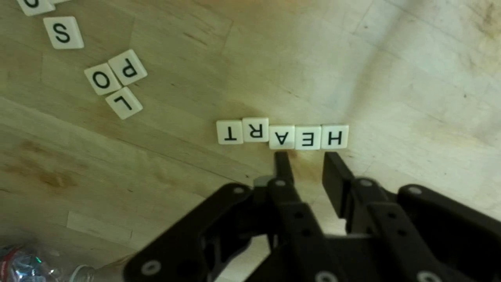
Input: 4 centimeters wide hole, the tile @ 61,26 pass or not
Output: Yes
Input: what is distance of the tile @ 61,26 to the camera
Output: About 7.0 inches
